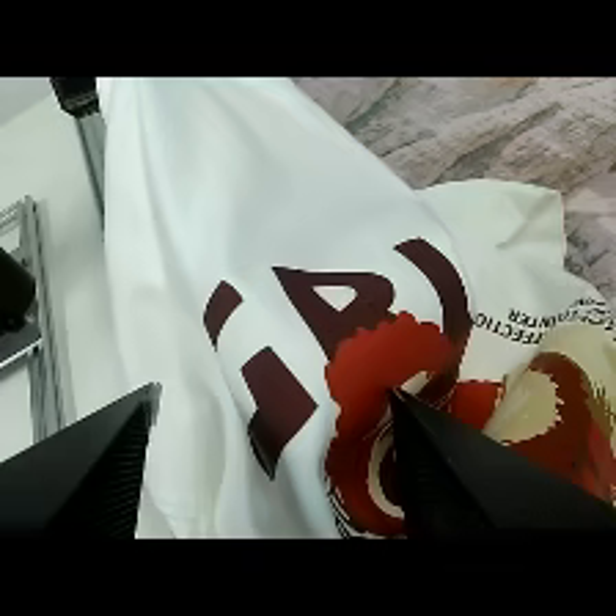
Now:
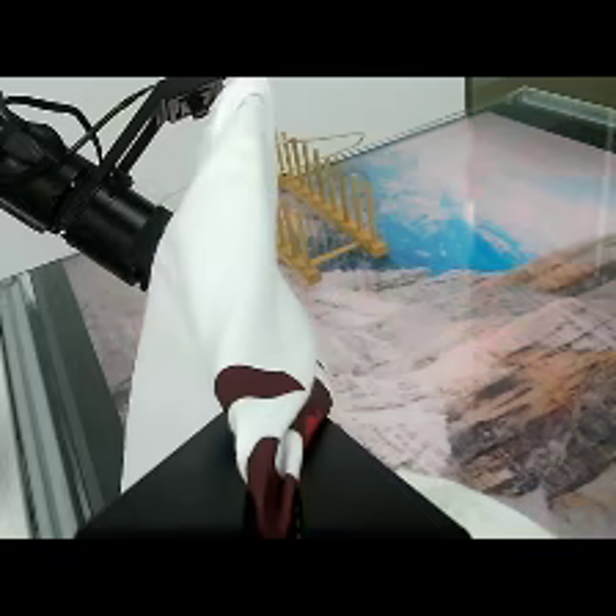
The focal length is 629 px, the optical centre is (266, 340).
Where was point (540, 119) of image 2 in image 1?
out of view
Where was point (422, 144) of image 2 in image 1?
out of view
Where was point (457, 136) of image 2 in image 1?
out of view
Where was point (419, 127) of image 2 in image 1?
out of view
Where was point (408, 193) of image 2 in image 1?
out of view
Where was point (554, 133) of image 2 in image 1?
out of view
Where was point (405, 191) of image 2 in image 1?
out of view
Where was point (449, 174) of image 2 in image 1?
out of view
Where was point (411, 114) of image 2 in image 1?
out of view
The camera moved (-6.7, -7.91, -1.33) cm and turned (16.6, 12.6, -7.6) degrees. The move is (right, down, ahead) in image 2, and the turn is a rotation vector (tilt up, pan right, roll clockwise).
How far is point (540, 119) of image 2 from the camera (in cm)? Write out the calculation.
In image 1: out of view, so can't triangulate
Depth by eye ≈ 117.1 cm
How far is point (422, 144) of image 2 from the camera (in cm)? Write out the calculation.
In image 1: out of view, so can't triangulate
Depth by eye ≈ 118.4 cm
